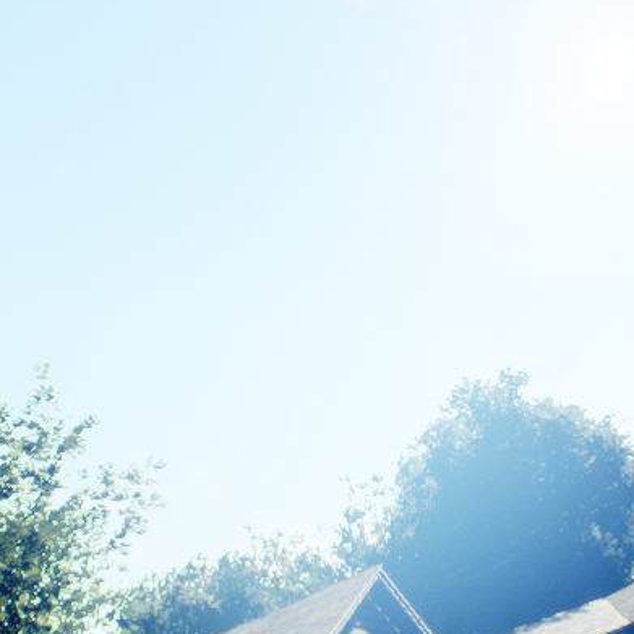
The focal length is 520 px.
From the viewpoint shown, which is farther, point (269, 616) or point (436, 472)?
point (436, 472)

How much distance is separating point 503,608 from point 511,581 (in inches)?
158

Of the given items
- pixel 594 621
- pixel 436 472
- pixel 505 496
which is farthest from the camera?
pixel 436 472

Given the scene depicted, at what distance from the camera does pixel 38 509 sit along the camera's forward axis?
109 ft

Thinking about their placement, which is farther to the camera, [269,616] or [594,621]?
[594,621]

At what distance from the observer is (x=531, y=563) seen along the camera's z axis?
40379 millimetres

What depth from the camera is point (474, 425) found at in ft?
168

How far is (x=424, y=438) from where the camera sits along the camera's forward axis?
6214 centimetres

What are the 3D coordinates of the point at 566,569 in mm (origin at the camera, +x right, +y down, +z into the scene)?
(21141, 21636, 38917)

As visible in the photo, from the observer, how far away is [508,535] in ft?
142

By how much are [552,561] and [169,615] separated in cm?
4114

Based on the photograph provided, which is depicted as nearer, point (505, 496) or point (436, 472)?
point (505, 496)

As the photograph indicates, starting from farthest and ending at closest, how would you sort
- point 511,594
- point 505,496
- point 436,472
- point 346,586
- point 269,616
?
point 436,472 > point 505,496 > point 511,594 > point 269,616 > point 346,586

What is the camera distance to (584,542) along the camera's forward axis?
39.9 m

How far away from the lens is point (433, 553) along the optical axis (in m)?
47.1

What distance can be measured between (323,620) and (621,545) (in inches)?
2054

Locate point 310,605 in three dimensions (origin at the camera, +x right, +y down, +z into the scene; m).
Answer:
(-0.10, 5.61, 9.40)

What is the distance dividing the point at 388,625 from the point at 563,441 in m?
48.4

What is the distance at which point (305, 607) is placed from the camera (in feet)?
31.1

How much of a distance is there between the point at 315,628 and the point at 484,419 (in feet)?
149

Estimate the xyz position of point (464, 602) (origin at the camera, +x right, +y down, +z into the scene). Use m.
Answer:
(12.18, 23.78, 38.70)

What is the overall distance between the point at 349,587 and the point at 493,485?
39.8 metres

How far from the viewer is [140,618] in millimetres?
53581
